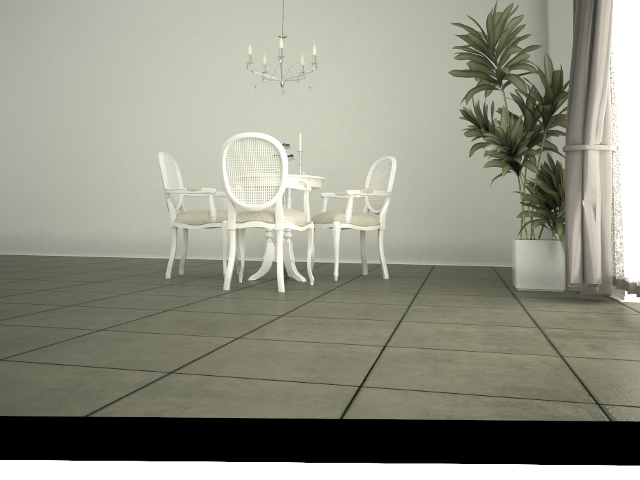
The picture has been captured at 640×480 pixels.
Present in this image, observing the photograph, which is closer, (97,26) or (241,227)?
(241,227)

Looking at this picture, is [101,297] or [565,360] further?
[101,297]

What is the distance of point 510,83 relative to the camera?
4441mm

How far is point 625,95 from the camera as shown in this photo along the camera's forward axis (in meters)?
3.36

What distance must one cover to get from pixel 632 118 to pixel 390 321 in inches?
70.7

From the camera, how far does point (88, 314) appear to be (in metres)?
3.05

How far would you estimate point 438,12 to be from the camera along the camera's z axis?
6916 mm

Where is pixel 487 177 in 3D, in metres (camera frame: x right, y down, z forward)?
(1.88, -0.70, 6.85)

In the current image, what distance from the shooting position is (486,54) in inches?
172

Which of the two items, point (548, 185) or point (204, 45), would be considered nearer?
point (548, 185)

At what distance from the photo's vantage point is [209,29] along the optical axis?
297 inches

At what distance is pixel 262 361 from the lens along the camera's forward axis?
2068 millimetres

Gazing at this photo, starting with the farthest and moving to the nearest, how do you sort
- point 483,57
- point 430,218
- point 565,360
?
1. point 430,218
2. point 483,57
3. point 565,360

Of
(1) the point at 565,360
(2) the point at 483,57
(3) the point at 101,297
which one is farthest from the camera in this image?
(2) the point at 483,57

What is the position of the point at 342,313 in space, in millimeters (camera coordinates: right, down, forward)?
(114, 372, 3175)

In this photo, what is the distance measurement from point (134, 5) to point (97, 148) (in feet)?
6.45

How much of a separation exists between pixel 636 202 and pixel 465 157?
3.83 meters

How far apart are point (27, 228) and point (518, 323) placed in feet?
23.6

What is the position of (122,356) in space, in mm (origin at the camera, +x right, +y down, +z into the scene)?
(-672, 395, 2113)

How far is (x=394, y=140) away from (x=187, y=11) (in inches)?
126

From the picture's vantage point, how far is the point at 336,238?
492cm

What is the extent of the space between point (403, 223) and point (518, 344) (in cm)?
470

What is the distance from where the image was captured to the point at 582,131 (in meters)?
3.61
